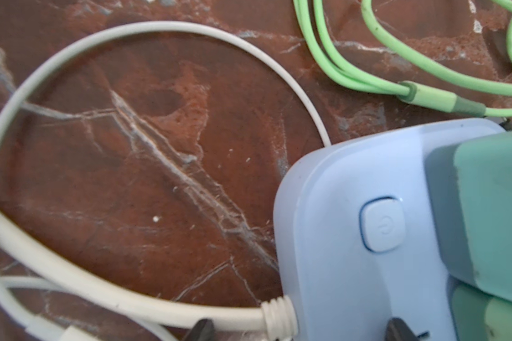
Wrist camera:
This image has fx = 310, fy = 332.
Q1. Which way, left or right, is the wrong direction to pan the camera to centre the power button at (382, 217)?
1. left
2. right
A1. 1.

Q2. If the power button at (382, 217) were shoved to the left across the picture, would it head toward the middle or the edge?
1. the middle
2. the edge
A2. 1.

